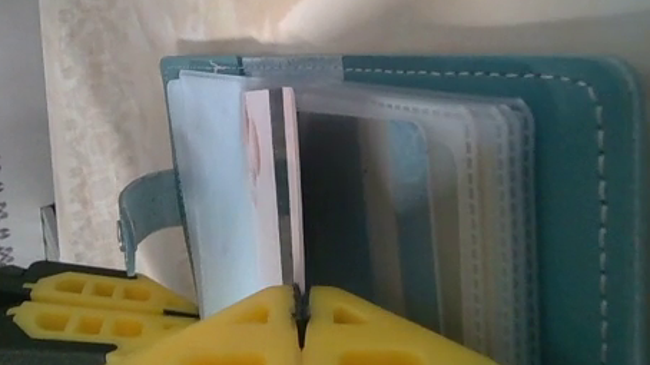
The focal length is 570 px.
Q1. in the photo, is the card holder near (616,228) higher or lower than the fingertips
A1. higher

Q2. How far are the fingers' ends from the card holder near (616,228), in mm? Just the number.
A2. 49

